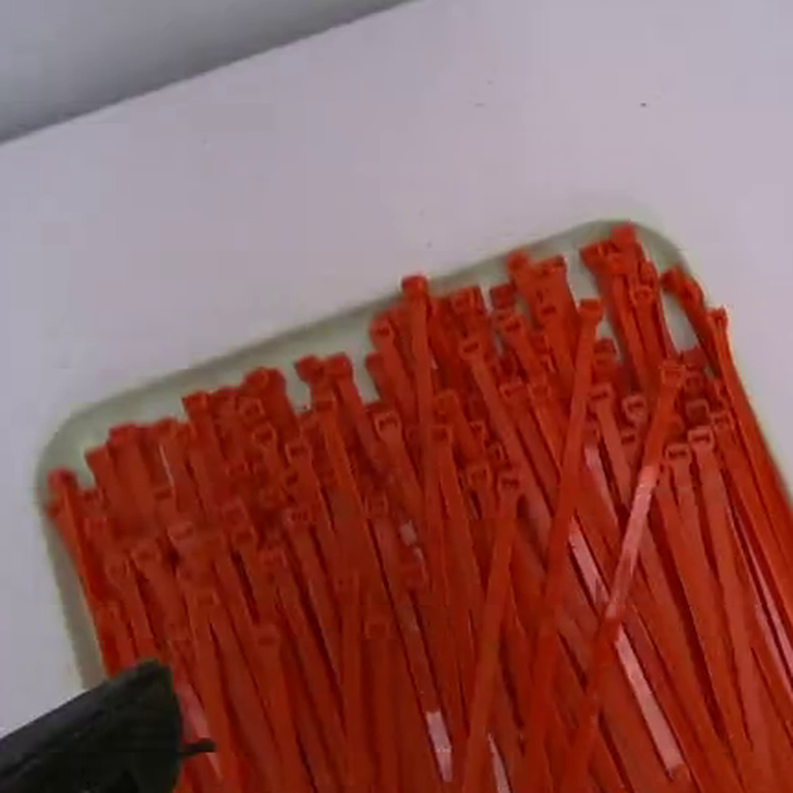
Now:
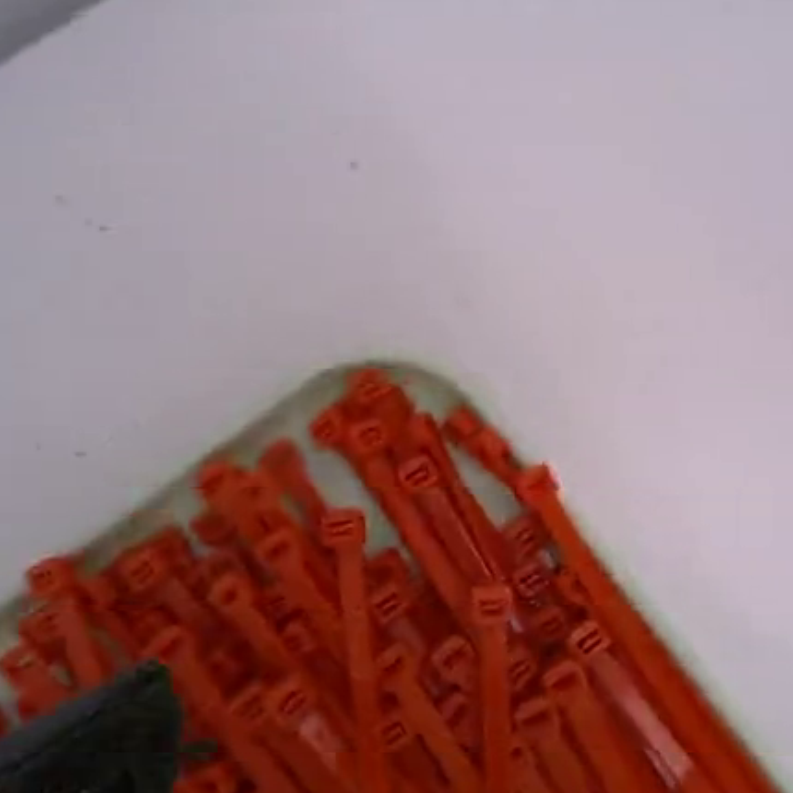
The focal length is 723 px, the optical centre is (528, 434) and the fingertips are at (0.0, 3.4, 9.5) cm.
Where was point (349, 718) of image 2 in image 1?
[565, 418]
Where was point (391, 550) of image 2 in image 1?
[610, 340]
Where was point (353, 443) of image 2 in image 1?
[607, 264]
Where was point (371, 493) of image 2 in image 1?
[609, 300]
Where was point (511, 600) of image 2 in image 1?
[682, 377]
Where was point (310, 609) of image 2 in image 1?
[557, 354]
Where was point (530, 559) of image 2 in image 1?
[694, 370]
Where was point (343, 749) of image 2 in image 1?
[557, 434]
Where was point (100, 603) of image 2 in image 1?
[435, 312]
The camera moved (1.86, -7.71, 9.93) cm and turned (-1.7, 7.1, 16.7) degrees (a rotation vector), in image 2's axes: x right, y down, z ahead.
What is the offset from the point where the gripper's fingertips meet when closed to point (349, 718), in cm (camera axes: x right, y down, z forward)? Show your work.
In image 1: (565, 418)
Lens distortion: small
Corrected for the turn = (565, 418) rotated by (1.7, -7.1, -16.7) degrees = (467, 400)
Shift in y = 400 - 718 = -318 px
Pixels from centre = 400 - 434 = -34 px
Depth = (focal length · move down - pixels from centre · move ahead) / shift = (723 · (-7.71) - (-34) · 9.93) / (-318) = (-5574.33 - (-337.62)) / (-318) = -5236.71 / (-318) = 16.5 cm
Right of the camera = (x - centre x) · depth / focal length = (349 - 528) · 16.5 / 723 = -4.1 cm
Down from the camera = (y - centre y) · depth / focal length = (718 - 434) · 16.5 / 723 = 6.5 cm
From the fingertips = (right, down, depth) - fingertips = (-4.1, 6.5, 16.5) - (0.0, 3.4, 9.5) = (-4.1, 3.1, 7.0) cm
Between the fingers? no
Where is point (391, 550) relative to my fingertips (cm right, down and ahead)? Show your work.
In image 1: (610, 340)
Lens distortion: small
Corrected for the turn = (610, 340) rotated by (1.7, -7.1, -16.7) degrees = (488, 312)
Shift in y = 312 - 550 = -238 px
Pixels from centre = 312 - 434 = -122 px
Depth = (focal length · move down - pixels from centre · move ahead) / shift = (723 · (-7.71) - (-122) · 9.93) / (-238) = (-5574.33 - (-1211.46)) / (-238) = -4362.87 / (-238) = 18.3 cm
Right of the camera = (x - centre x) · depth / focal length = (391 - 528) · 18.3 / 723 = -3.5 cm
Down from the camera = (y - centre y) · depth / focal length = (550 - 434) · 18.3 / 723 = 2.9 cm
From the fingertips = (right, down, depth) - fingertips = (-3.5, 2.9, 18.3) - (0.0, 3.4, 9.5) = (-3.5, -0.5, 8.8) cm
Between the fingers? no
